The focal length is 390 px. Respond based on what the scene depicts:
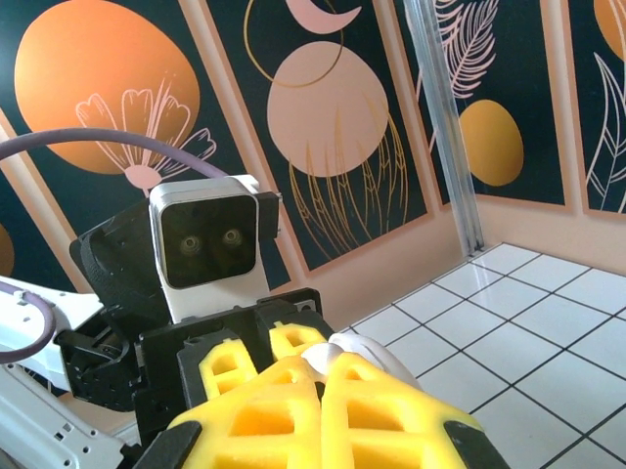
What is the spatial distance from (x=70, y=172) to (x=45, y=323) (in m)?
0.425

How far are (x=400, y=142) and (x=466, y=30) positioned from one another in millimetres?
234

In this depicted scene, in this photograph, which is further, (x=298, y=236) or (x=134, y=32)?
(x=298, y=236)

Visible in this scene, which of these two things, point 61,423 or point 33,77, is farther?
point 33,77

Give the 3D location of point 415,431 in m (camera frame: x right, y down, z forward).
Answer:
(0.016, 0.031, 0.061)

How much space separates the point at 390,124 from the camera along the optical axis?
2.650 ft

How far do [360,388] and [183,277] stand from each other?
0.115m

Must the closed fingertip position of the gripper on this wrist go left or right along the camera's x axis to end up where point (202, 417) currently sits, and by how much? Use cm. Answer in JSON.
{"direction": "left", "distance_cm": 2.1}

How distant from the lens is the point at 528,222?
0.773 metres

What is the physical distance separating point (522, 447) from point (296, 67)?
0.677 metres

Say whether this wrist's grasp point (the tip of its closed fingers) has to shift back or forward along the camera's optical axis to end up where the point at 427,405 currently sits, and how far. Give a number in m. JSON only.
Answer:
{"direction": "back", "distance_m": 0.026}

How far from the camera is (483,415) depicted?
1.603 feet

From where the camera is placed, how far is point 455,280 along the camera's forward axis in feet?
2.597

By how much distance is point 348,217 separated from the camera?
81.5cm

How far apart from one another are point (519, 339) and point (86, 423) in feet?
1.916

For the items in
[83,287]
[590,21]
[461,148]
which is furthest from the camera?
[461,148]

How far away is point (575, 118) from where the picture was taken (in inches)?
23.56

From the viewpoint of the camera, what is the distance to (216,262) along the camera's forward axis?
17.1cm

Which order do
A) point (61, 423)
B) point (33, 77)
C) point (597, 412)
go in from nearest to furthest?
point (61, 423)
point (597, 412)
point (33, 77)

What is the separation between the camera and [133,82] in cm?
62.4

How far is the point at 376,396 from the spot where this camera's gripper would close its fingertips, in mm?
25

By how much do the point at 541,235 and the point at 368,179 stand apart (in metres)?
0.360

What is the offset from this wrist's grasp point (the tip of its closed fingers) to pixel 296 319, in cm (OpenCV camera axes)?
(-0.9, 0.3, 8.2)

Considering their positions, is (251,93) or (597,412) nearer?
(597,412)

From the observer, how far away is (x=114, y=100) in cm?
62.1

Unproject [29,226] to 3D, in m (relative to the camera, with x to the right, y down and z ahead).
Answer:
(-0.456, -0.020, 0.616)

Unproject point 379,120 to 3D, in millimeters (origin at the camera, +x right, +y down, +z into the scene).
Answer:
(137, -244, 797)
